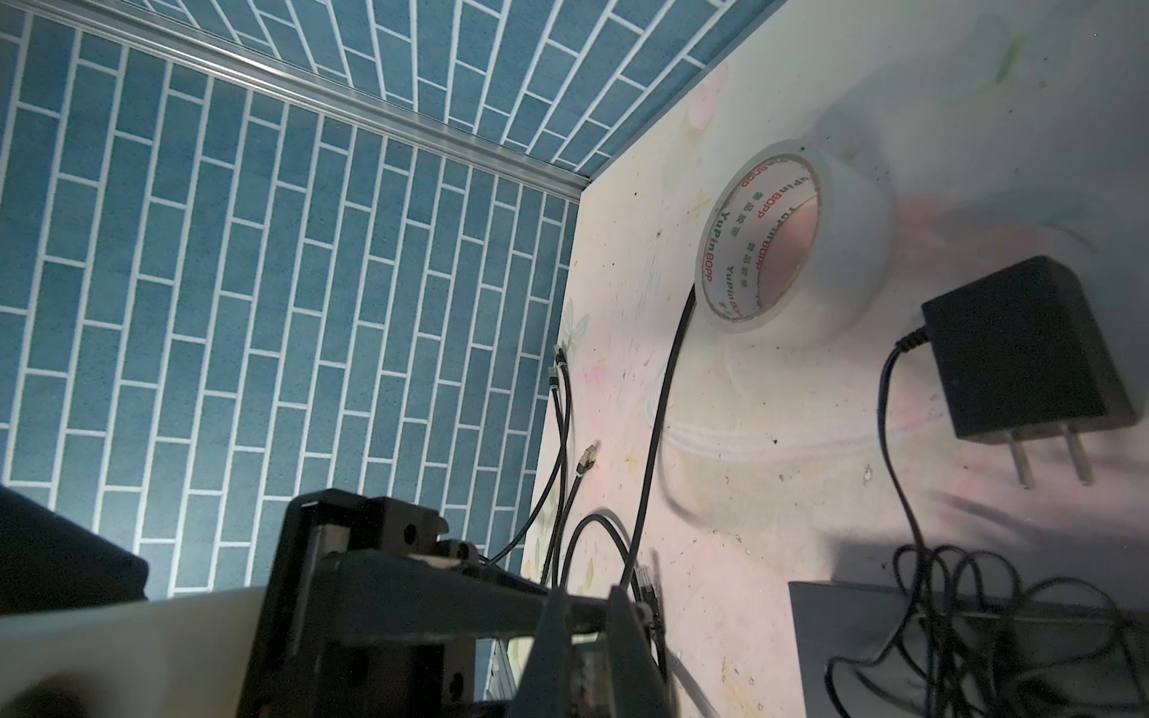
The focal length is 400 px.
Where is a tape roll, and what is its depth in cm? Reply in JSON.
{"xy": [799, 225], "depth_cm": 24.1}
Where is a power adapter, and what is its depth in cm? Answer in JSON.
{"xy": [1031, 382], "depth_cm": 12.2}
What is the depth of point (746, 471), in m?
0.251
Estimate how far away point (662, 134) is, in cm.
41.7
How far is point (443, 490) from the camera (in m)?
0.653
